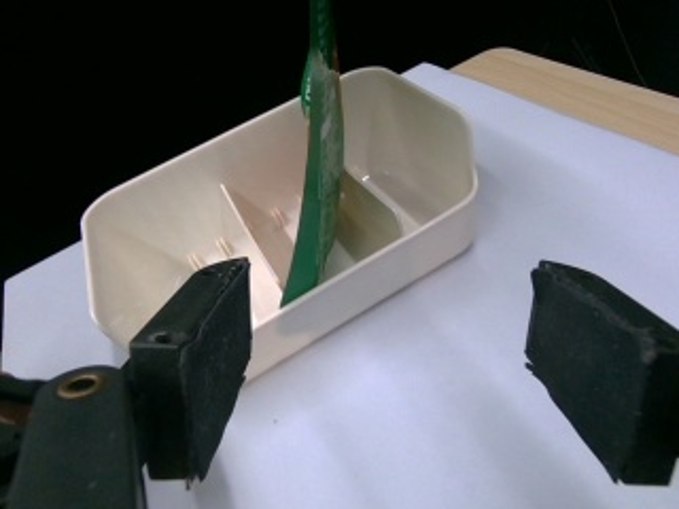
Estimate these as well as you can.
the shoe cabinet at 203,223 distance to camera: not in the image
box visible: Y
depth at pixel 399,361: 27.1 cm
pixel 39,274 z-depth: 44.6 cm
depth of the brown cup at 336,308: not in frame
